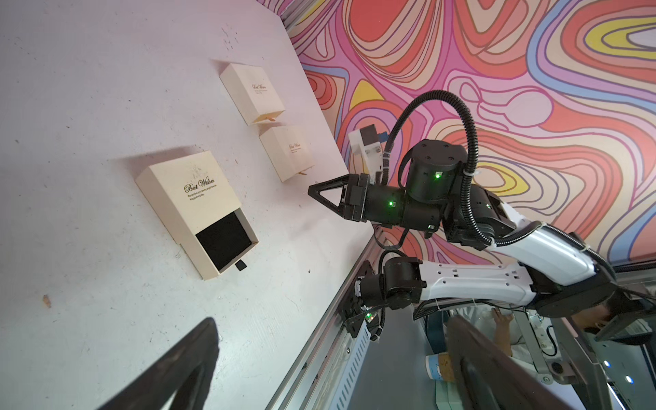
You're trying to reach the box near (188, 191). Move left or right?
left
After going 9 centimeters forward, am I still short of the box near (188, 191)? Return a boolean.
true
